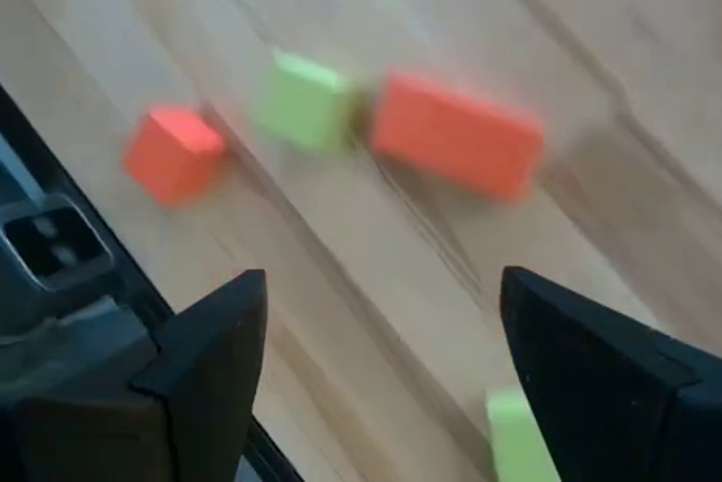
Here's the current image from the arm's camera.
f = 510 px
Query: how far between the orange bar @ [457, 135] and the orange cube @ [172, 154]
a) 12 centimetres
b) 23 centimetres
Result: a) 12 centimetres
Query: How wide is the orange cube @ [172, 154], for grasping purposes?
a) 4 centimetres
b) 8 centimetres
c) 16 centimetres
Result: a) 4 centimetres
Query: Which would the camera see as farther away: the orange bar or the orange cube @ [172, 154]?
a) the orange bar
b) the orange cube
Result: b) the orange cube
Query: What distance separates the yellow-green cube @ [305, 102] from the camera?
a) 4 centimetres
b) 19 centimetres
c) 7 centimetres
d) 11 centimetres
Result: b) 19 centimetres
